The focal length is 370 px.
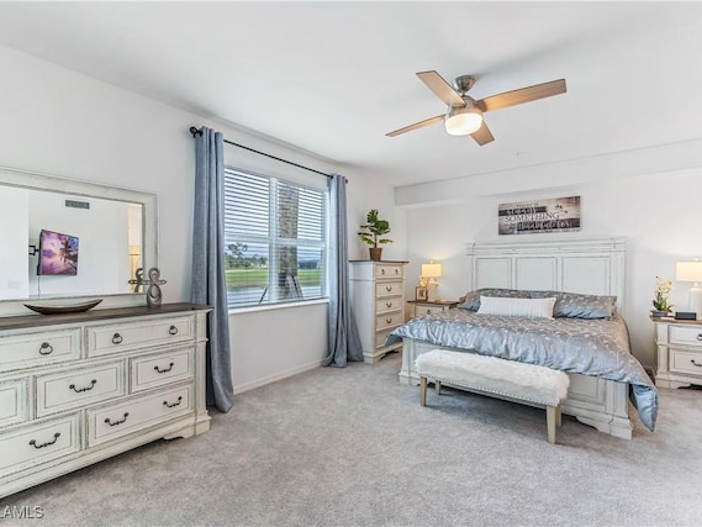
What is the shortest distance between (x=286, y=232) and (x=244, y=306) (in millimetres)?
1007

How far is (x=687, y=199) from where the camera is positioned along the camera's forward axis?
410 cm

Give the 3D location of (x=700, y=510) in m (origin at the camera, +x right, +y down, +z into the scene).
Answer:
(1.77, 1.25, 1.84)

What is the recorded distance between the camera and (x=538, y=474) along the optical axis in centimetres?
217

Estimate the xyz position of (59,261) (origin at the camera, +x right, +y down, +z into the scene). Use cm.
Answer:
(-194, -2, 245)

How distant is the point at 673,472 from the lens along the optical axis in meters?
2.19

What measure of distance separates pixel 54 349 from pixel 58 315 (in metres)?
0.31

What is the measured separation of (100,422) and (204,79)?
233 cm

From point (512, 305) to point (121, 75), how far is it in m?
4.16

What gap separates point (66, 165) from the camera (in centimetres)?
250

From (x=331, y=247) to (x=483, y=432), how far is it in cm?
271

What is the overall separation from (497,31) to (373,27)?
2.28 feet

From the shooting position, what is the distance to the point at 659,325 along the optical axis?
12.4 ft

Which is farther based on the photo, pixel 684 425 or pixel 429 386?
pixel 429 386

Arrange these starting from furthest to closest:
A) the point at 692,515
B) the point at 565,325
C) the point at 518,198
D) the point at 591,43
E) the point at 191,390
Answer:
the point at 518,198 > the point at 565,325 > the point at 191,390 > the point at 591,43 > the point at 692,515

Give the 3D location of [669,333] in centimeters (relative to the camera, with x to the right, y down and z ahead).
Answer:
(325, 72, 371)

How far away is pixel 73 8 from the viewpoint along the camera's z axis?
187cm

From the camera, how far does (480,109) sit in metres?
2.43

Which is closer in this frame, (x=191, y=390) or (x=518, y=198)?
(x=191, y=390)

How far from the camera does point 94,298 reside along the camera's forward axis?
2.58 metres

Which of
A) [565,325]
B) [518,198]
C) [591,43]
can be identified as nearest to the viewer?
[591,43]

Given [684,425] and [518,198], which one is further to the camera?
[518,198]

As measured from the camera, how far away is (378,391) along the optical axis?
361 cm
